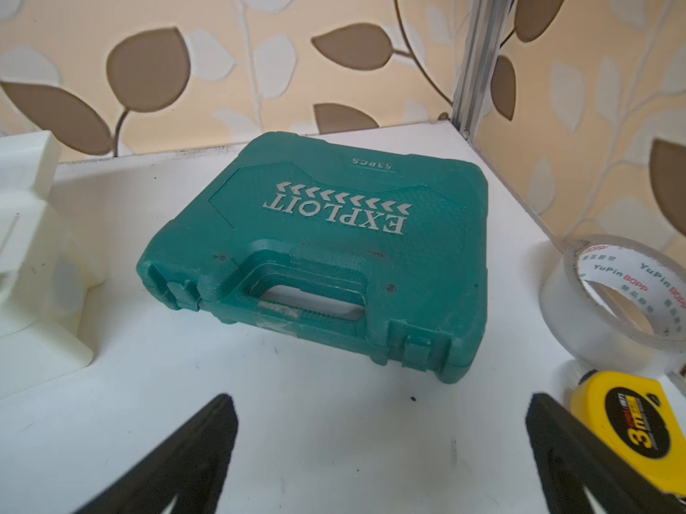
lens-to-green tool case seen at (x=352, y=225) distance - 23.7 cm
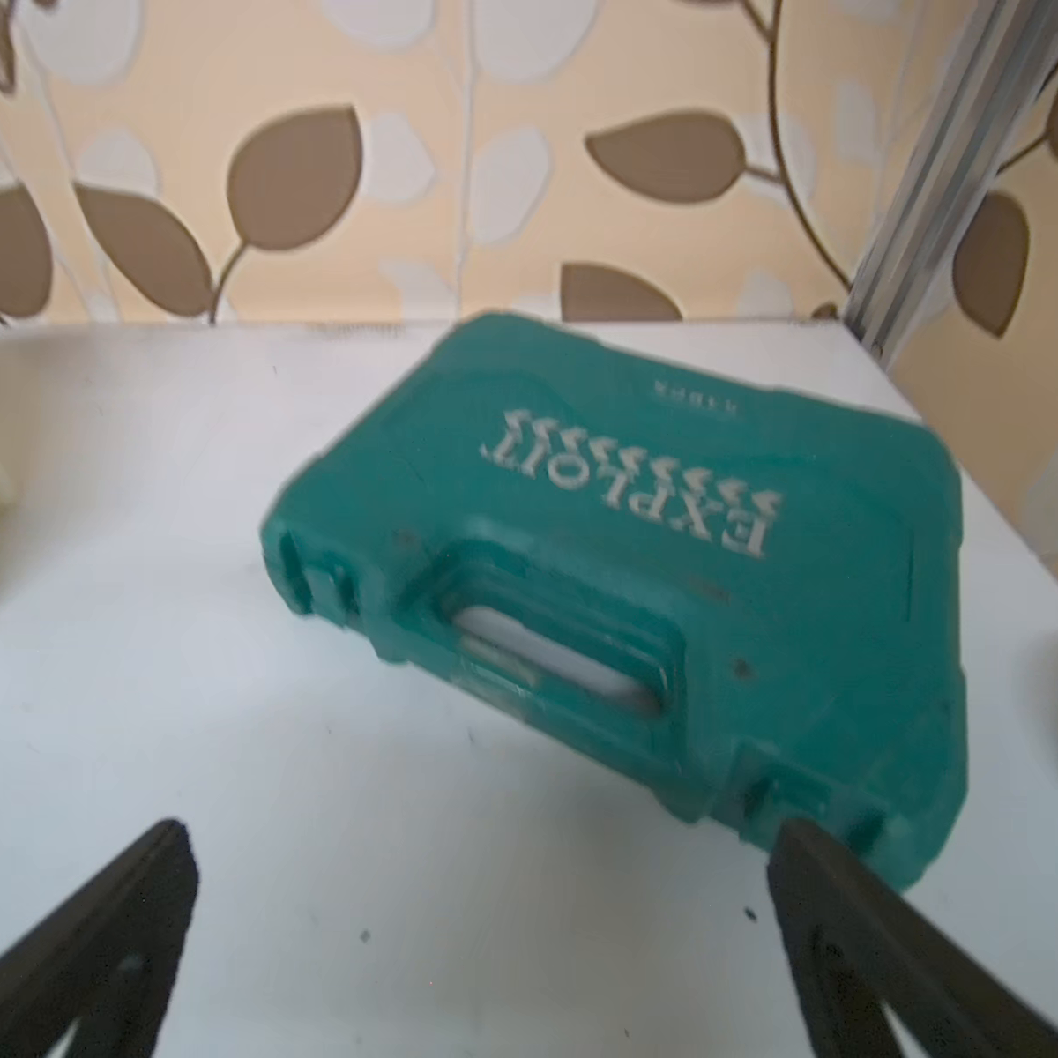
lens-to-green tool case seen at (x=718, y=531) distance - 21.8 cm
